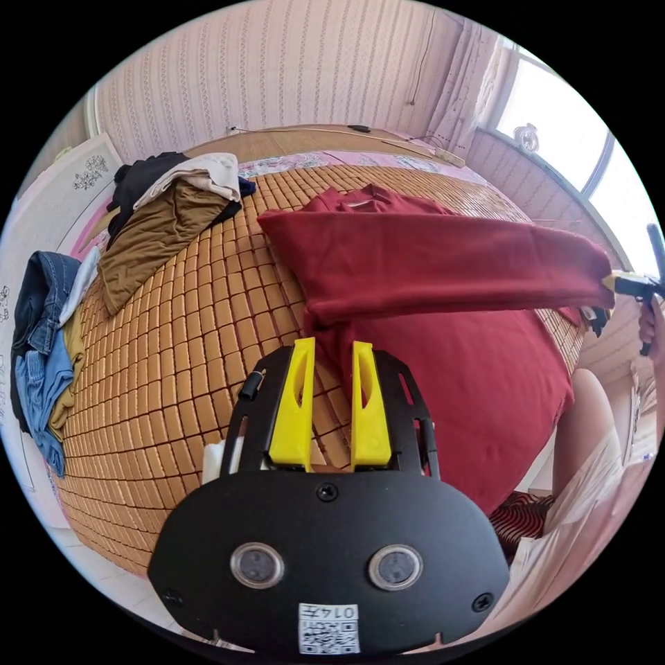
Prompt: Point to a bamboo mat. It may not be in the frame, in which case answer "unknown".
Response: [173, 332]

